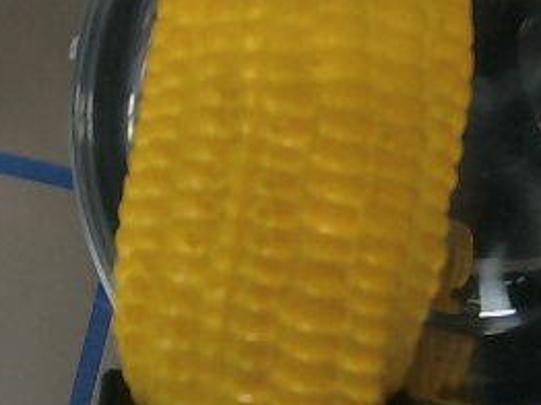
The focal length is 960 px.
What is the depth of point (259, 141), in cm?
13.3
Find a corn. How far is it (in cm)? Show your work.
Location: (302, 106)
Opposite edges: (121, 221), (440, 266)
Size in the image = √((440 − 121)² + (266 − 221)²) = 322 px
True size ≈ 4.6 cm
Depth = focal length × true size ÷ size in the image = 960 × 4.6 ÷ 322 = 13.7 cm
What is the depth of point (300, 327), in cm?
12.7
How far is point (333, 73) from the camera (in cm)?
13.4
